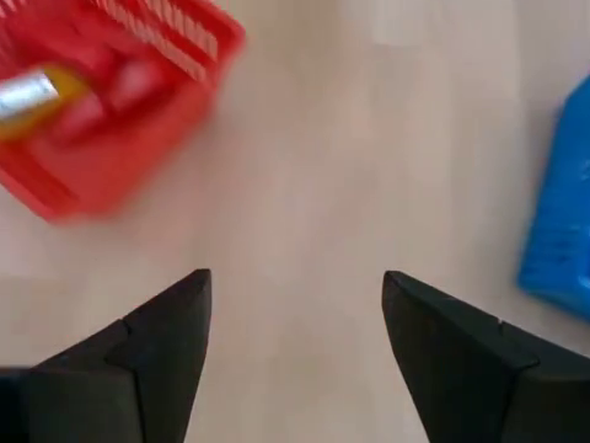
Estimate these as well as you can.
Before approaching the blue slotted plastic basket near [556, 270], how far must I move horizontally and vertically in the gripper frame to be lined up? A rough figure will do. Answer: 5 inches right, 1 inch down
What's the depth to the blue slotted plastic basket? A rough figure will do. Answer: 7 inches
